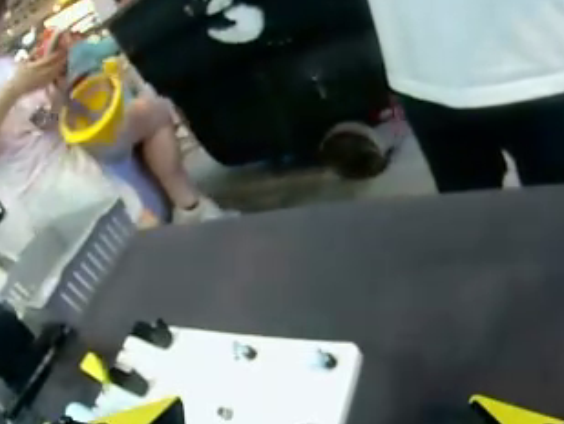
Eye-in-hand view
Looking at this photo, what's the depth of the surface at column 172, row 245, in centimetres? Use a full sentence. Seen from the camera, the surface at column 172, row 245 lies at a depth of 56.6 centimetres.
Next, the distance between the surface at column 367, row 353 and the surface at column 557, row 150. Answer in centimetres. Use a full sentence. From the surface at column 367, row 353 to the surface at column 557, row 150 it is 48.1 centimetres.
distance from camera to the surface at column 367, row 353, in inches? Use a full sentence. Relative to the camera, the surface at column 367, row 353 sits at a depth of 11.1 inches.
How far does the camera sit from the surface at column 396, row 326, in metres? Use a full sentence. The camera is separated from the surface at column 396, row 326 by 0.288 metres.
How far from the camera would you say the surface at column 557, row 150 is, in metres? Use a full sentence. The z-distance from the camera to the surface at column 557, row 150 is 0.500 metres.
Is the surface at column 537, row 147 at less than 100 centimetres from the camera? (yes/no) yes
